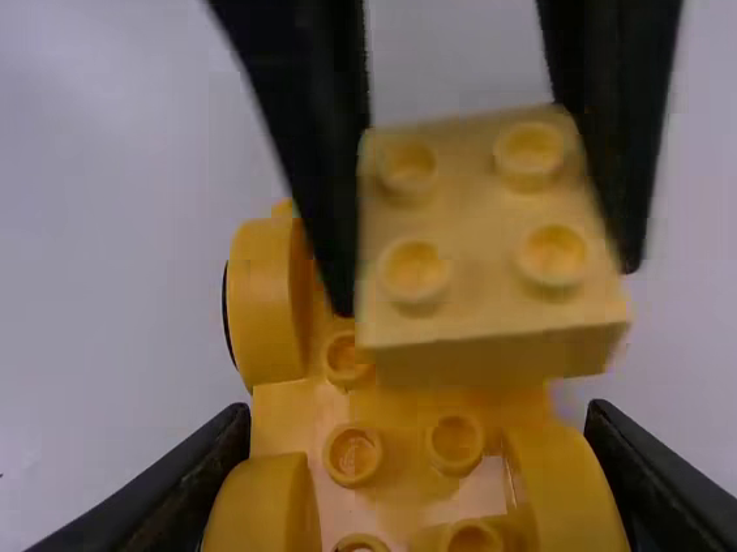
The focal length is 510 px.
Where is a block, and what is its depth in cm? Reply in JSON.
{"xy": [488, 278], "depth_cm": 6.7}
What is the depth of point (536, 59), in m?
0.17
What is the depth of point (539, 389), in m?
0.09
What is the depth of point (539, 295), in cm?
6.5
